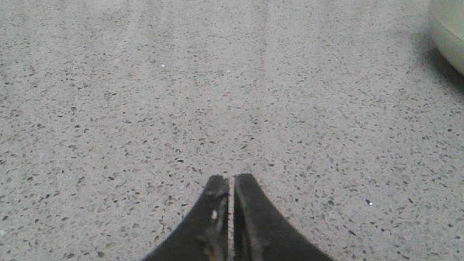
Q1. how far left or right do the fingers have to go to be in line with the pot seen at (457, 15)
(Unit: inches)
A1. right: 5.9 inches

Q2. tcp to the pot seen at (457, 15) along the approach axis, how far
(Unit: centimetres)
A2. ~15.6 centimetres

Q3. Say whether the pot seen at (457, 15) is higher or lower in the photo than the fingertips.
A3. higher

